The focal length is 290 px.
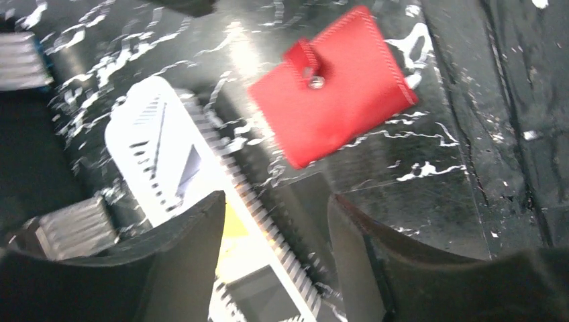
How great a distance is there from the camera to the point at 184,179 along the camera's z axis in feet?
0.933

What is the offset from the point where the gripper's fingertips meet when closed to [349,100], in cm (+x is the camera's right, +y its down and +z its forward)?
(5.2, -6.2, 5.4)

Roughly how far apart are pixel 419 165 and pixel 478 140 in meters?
0.042

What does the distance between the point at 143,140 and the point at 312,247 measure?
0.207 metres

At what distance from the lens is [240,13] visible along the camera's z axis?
0.243m

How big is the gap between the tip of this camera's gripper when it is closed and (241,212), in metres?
0.097

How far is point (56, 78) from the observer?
371 mm

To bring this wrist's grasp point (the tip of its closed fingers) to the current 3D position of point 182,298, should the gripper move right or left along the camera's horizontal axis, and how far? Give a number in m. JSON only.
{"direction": "left", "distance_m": 0.028}

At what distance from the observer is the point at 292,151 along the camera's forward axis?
0.764 feet

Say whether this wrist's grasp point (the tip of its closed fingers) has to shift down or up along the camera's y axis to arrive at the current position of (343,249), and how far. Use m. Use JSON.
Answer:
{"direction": "down", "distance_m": 0.018}

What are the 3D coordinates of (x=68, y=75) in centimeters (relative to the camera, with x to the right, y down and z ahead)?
(-26.5, -11.1, 36.0)

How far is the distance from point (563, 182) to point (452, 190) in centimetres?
6.2

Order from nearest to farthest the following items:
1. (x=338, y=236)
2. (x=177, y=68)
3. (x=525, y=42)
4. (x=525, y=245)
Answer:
(x=338, y=236) < (x=525, y=42) < (x=525, y=245) < (x=177, y=68)

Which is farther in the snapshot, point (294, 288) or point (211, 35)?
point (211, 35)

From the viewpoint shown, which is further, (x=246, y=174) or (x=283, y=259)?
(x=246, y=174)

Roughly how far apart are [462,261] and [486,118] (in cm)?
17.5

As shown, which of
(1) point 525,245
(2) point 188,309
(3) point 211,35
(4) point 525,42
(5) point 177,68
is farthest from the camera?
(5) point 177,68

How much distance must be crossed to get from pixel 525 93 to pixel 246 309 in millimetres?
296

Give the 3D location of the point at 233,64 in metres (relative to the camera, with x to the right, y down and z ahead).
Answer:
(-0.041, -0.088, 0.257)

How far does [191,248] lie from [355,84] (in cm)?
15.3

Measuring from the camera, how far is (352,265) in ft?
0.346

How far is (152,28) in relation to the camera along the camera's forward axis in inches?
11.24

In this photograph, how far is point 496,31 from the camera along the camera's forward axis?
0.178 meters

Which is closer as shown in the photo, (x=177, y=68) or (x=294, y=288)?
(x=294, y=288)

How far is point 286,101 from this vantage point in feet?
0.734

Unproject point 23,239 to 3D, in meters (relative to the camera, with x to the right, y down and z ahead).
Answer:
(-0.280, 0.083, 0.313)

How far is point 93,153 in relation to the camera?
37.4 centimetres
